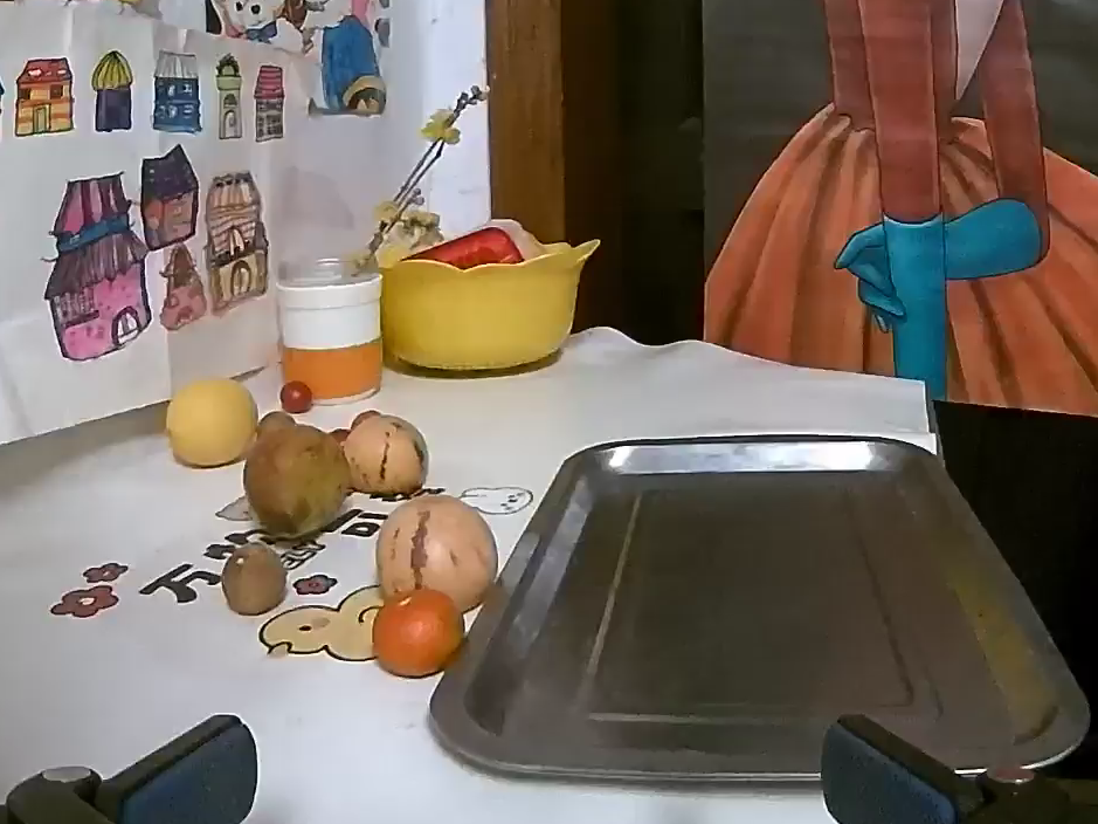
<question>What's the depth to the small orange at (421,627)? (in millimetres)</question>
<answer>approx. 300 millimetres</answer>
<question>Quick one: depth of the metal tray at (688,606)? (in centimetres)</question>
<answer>approx. 34.7 centimetres</answer>
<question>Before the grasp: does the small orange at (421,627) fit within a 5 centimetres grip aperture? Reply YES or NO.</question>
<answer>YES</answer>
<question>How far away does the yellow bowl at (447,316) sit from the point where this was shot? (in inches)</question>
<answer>approx. 27.1 inches</answer>
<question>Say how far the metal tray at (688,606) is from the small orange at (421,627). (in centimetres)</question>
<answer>approx. 11.2 centimetres</answer>
